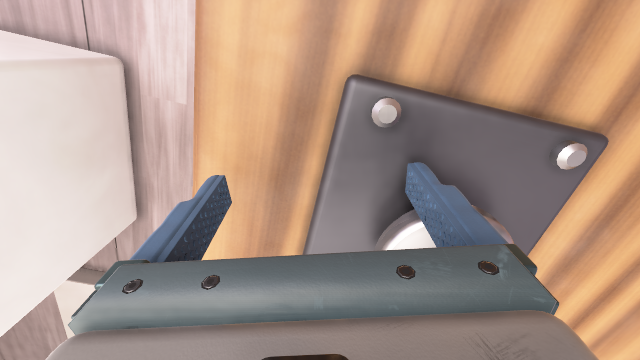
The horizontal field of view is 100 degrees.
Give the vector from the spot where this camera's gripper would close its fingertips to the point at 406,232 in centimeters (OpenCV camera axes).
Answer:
(4.9, 2.6, -1.9)

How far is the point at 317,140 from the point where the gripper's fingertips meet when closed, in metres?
0.029

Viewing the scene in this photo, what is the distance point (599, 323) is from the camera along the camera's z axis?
0.774 feet

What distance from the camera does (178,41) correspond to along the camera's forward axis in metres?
0.873

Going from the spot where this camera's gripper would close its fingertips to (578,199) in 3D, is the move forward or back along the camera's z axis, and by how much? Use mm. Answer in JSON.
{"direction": "forward", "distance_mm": 21}

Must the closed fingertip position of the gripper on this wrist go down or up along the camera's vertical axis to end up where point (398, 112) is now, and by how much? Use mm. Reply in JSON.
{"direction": "up", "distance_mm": 38}

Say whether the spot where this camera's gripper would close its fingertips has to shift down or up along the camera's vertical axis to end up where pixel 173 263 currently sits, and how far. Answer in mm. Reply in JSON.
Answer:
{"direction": "down", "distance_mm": 22}

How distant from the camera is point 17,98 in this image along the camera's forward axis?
1.972 ft

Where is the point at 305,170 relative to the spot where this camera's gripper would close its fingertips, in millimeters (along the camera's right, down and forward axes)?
(-8, -9, 18)

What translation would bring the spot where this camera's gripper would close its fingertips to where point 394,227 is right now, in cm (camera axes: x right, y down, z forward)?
(4.4, 2.5, -1.2)

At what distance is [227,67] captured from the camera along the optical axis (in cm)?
15.5

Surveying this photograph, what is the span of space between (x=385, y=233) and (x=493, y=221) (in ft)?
0.184

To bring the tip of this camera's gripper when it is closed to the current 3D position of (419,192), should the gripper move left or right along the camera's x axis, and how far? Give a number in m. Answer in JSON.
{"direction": "right", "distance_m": 0.054}

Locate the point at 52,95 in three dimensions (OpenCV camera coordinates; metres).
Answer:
(-0.674, -0.213, 0.678)

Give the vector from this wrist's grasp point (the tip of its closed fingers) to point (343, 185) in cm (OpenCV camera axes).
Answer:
(1.7, 0.1, 0.8)

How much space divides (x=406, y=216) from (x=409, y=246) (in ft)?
0.054

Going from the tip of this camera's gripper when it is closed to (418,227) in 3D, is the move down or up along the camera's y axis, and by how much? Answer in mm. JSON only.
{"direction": "down", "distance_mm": 23}

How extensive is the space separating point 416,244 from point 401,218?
0.016m

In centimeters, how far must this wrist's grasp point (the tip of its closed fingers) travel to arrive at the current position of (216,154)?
7.1

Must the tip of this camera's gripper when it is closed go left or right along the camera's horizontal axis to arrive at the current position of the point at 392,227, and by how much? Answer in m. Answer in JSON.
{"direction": "right", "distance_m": 0.043}
